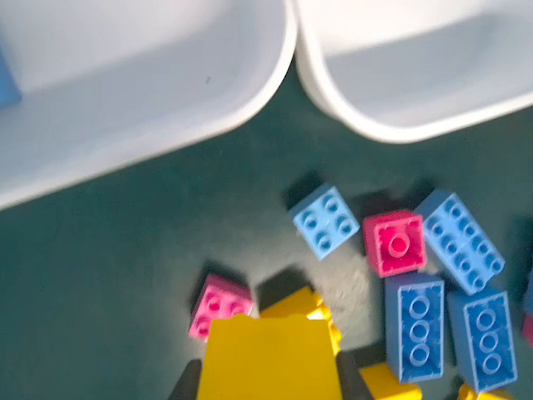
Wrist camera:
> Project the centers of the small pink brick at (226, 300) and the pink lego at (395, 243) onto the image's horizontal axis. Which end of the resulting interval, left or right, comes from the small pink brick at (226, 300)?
left
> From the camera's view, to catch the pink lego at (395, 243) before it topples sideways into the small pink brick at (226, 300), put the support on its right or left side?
left
